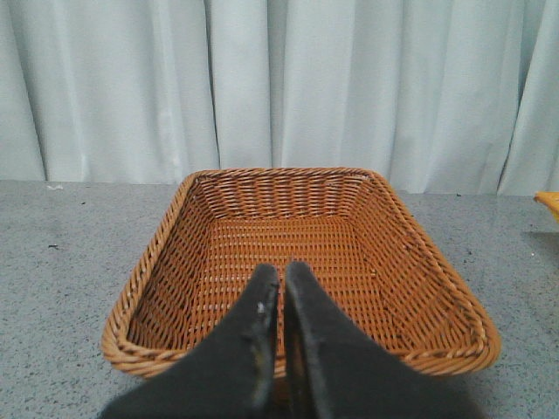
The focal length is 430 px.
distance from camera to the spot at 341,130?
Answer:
63.0 centimeters
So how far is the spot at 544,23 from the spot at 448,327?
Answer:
47.1 centimeters
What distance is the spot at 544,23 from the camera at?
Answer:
56.5 centimeters
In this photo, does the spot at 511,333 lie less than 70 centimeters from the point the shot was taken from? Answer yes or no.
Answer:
yes
